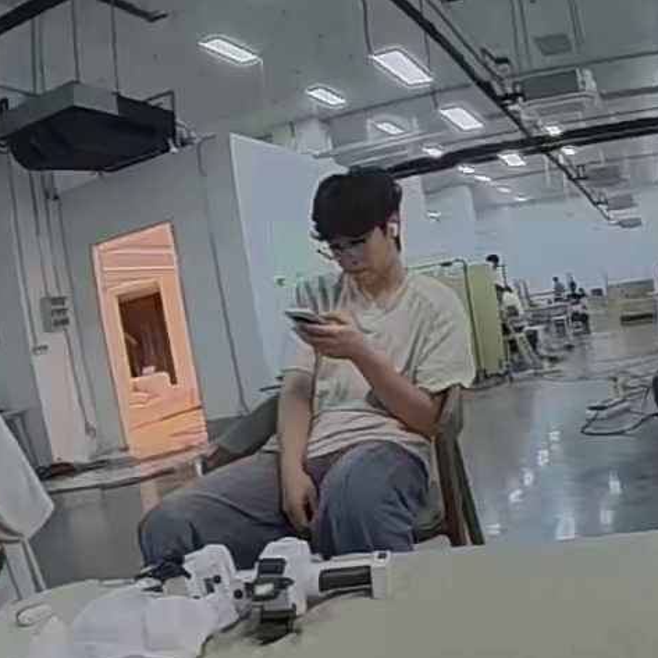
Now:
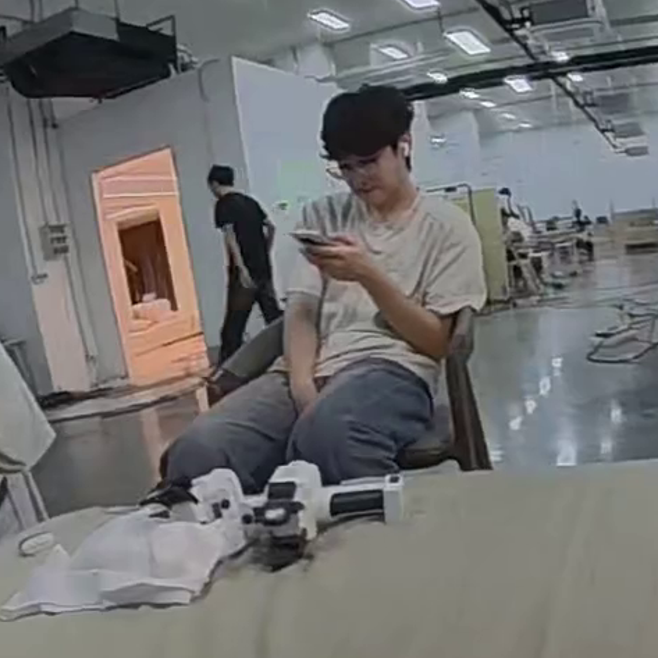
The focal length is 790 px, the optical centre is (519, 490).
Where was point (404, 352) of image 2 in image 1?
[396, 430]
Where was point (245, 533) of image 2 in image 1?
[236, 607]
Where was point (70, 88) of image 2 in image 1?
[71, 161]
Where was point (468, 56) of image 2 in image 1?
[461, 131]
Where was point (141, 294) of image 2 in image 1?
[140, 367]
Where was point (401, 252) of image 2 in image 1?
[391, 330]
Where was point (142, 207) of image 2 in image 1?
[142, 281]
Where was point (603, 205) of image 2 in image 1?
[597, 277]
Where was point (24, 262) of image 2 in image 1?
[24, 332]
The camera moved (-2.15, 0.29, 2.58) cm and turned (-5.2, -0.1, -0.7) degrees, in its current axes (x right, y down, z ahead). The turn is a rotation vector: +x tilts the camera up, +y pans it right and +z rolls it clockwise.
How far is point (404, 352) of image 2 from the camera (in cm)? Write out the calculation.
In image 1: (396, 430)
Lens distortion: small
Corrected for the turn = (396, 430) rotated by (5.2, 0.1, 0.7) degrees = (397, 356)
Shift in x = 397 − 404 = -7 px, too small to triangulate
Estimated depth ≈ 176.9 cm
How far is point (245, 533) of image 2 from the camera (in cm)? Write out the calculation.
In image 1: (236, 607)
Lens distortion: too large to triangulate
Estimated depth ≈ 107.3 cm
